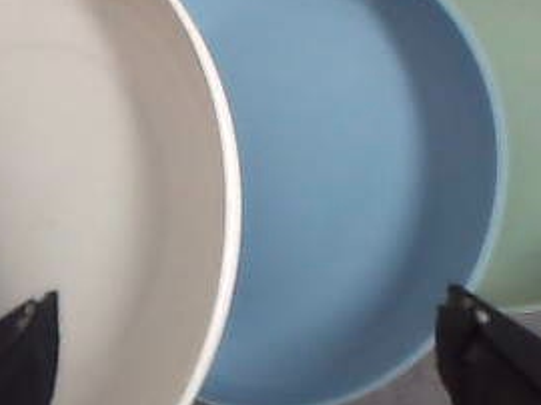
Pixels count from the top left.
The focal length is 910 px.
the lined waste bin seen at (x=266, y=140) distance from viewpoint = Not in view
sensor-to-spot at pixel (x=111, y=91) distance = 30.0 centimetres
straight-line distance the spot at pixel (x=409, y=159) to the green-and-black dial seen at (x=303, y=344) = No green-and-black dial in view
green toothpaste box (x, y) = Not visible
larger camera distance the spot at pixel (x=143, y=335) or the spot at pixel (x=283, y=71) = The spot at pixel (x=283, y=71)
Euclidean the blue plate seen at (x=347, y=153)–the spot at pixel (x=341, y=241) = 3.7 centimetres
